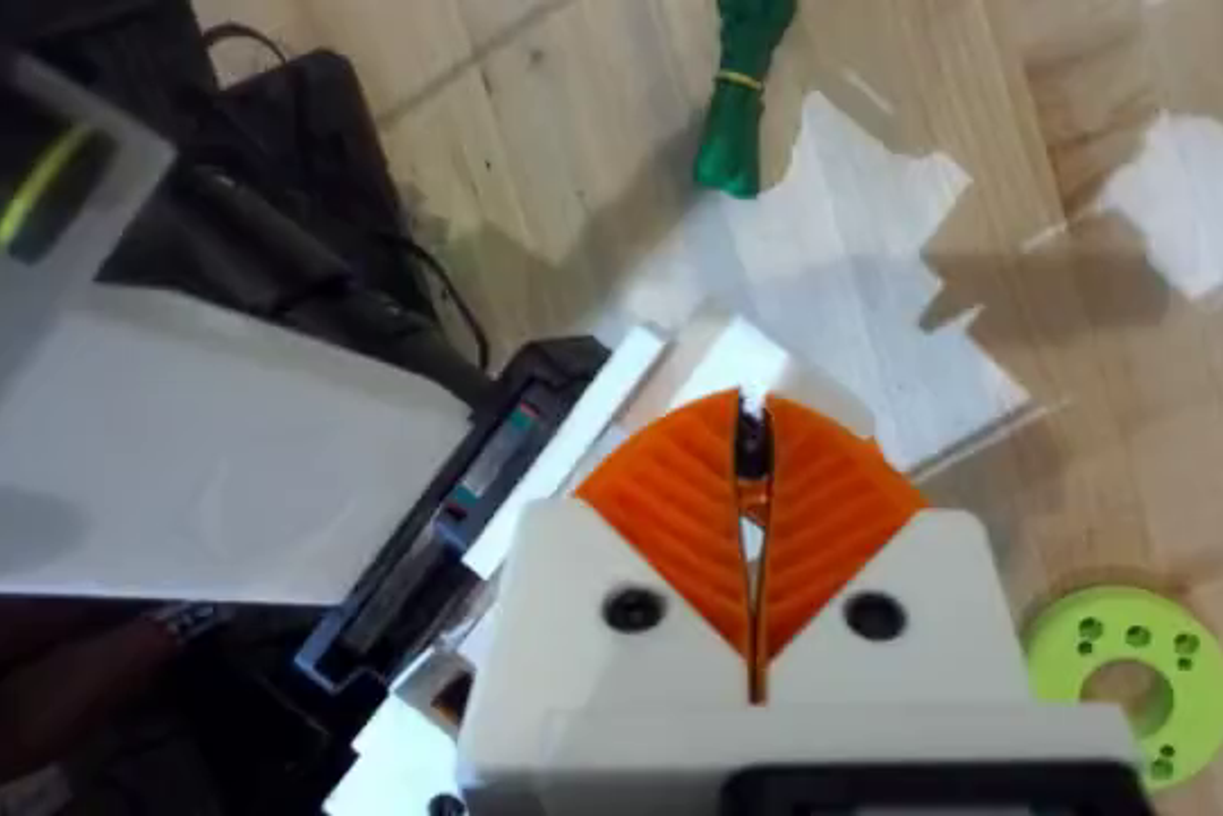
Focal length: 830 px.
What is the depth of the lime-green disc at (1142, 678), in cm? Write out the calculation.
True span ~ 9.0 cm
Edges: (1053, 604), (1222, 745)
Span in pixels = sqrt((1222 - 1053)**2 + (745 - 604)**2) = 220 px
Distance = focal length * true span / span in pixels = 830 * 9.0 / 220 = 34.0 cm
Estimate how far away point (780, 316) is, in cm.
38.2
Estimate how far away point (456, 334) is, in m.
0.408
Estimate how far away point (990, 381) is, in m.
0.370
